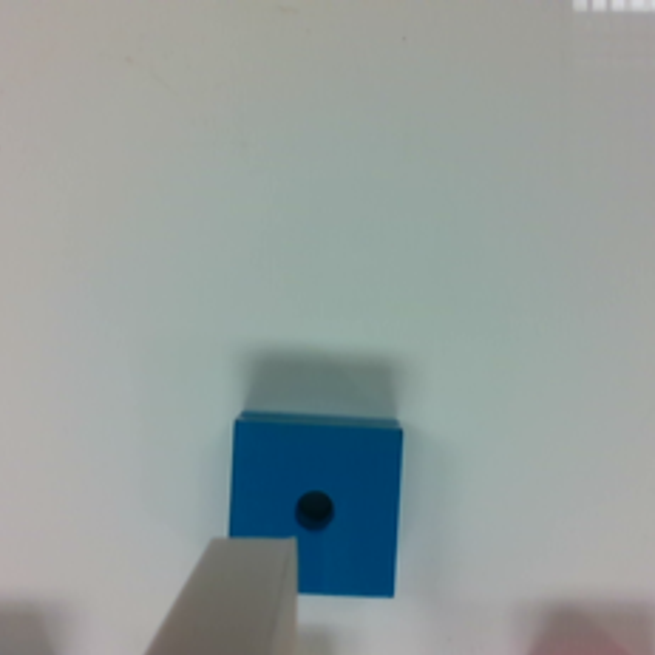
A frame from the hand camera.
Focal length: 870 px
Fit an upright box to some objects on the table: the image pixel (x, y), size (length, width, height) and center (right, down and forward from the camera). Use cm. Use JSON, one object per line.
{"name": "blue square block", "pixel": [327, 483], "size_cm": [7.3, 6.8, 2.8], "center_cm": [-0.5, 7.2, 36.8]}

